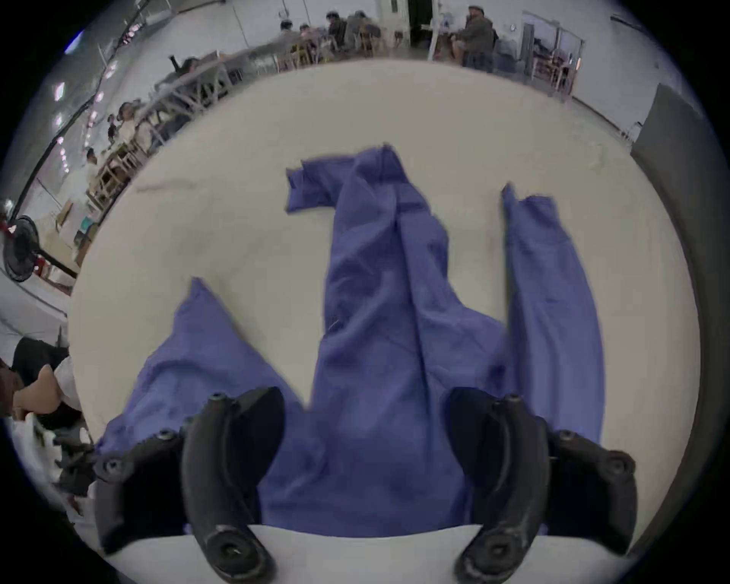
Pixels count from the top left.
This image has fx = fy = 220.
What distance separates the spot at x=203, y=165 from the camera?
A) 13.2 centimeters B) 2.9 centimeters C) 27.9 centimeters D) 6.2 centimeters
C)
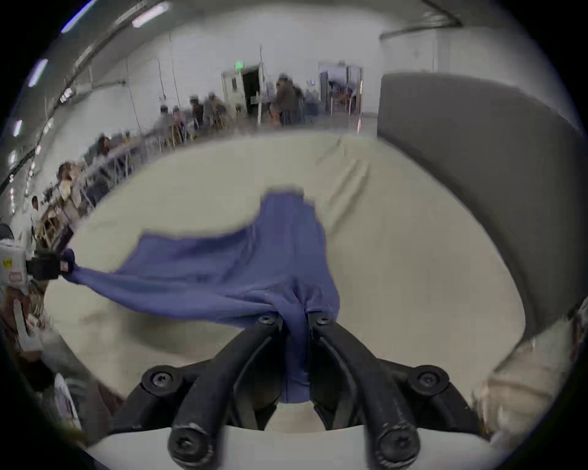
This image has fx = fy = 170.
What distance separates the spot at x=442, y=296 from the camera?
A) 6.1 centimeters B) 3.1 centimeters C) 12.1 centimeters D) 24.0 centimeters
D)
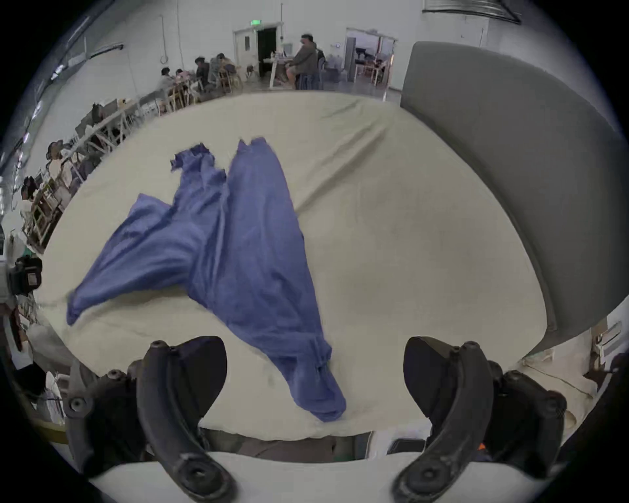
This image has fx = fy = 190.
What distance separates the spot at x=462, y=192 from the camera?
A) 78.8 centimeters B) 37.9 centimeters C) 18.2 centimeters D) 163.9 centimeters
B)
